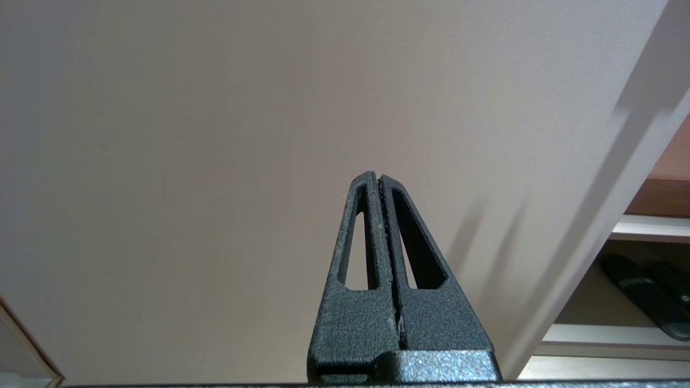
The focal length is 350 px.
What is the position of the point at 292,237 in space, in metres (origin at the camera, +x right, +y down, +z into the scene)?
(-0.077, 0.055, 0.509)

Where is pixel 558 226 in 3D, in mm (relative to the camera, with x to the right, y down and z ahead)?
(314, 40, 516)

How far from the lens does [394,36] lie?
0.365 meters

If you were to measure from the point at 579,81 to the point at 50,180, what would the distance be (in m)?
0.656

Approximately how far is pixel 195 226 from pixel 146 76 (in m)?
0.206

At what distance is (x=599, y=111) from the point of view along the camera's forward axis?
1.368ft

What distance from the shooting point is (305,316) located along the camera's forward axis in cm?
60.6

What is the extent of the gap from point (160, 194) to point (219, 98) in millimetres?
162

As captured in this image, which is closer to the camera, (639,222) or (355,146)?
(355,146)

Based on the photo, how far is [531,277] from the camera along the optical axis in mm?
577

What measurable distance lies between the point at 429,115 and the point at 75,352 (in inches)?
29.66

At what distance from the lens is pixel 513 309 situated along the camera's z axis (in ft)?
2.036

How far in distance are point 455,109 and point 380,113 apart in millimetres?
87

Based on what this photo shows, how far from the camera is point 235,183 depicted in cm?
45.6

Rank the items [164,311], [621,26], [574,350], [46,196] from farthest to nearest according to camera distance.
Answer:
[574,350] → [164,311] → [46,196] → [621,26]

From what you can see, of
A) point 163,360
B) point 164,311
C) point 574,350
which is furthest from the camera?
point 574,350

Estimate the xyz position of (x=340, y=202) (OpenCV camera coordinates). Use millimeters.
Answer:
(-7, 4, 476)

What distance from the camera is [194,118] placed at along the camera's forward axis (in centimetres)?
40.7

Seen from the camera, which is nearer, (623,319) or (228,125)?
(228,125)

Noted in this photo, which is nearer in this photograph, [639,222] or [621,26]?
[621,26]

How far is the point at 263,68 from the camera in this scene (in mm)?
378

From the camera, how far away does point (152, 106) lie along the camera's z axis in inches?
15.63

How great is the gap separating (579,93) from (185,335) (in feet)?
2.324
